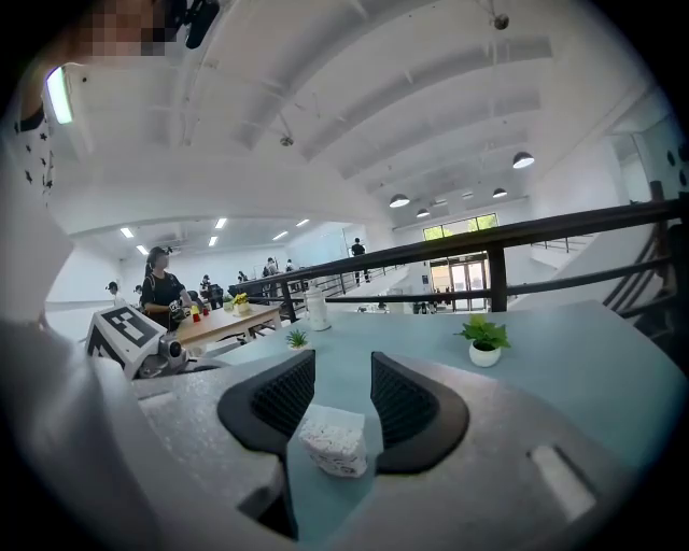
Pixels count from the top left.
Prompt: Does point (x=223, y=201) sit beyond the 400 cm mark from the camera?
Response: No

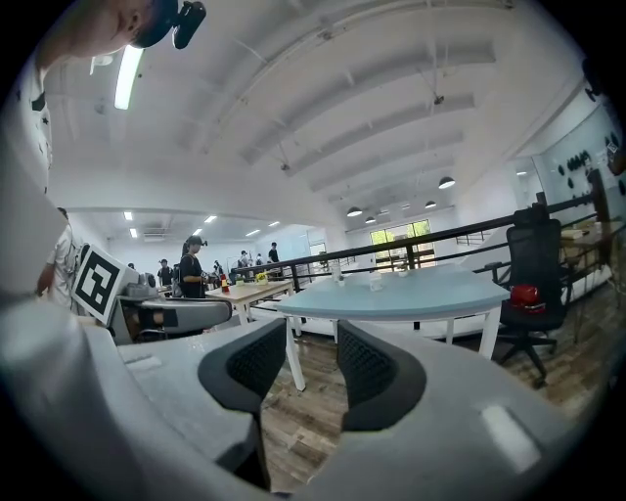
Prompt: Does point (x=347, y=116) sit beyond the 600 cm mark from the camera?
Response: No

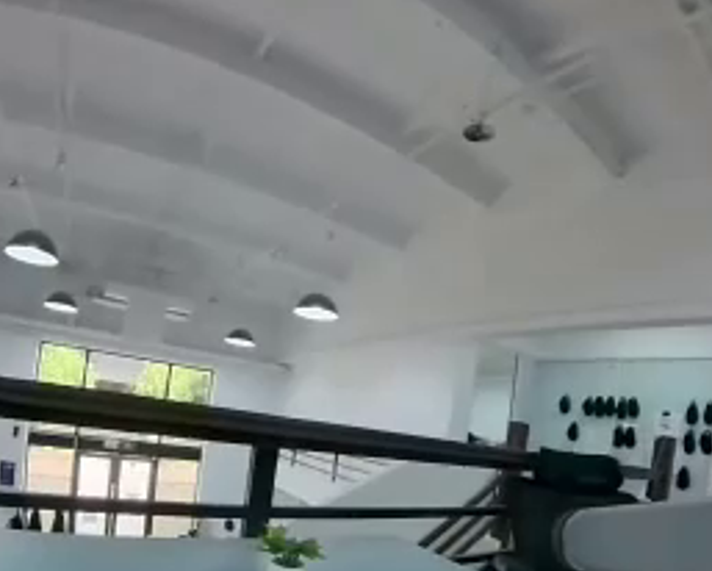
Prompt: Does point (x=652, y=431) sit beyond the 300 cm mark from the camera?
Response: Yes

